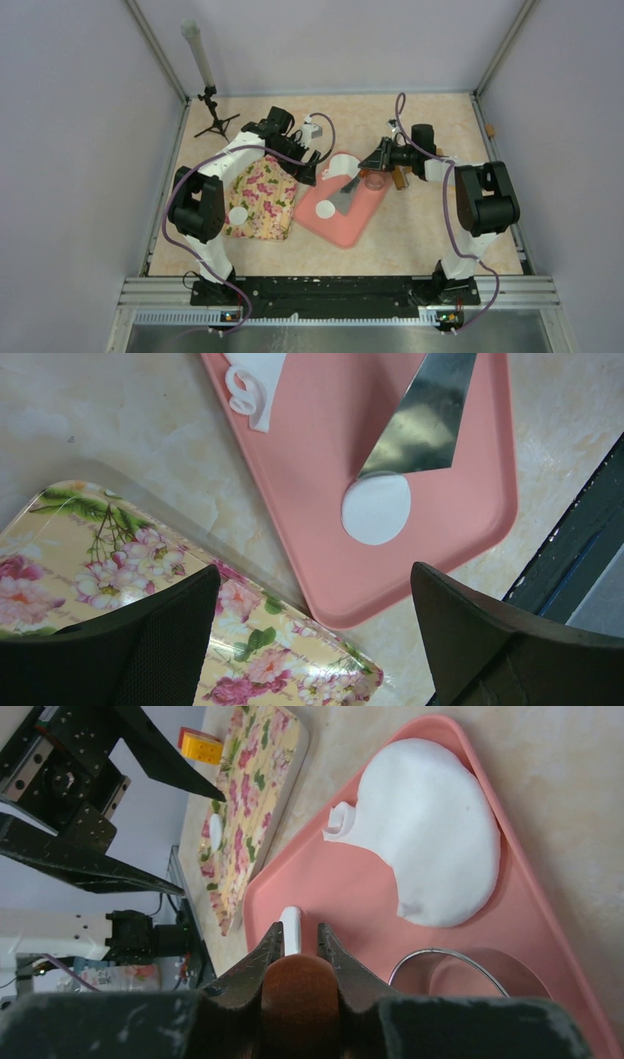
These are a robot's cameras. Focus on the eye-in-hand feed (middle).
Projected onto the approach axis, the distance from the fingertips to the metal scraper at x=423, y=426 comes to 12 centimeters.
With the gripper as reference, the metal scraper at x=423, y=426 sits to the right.
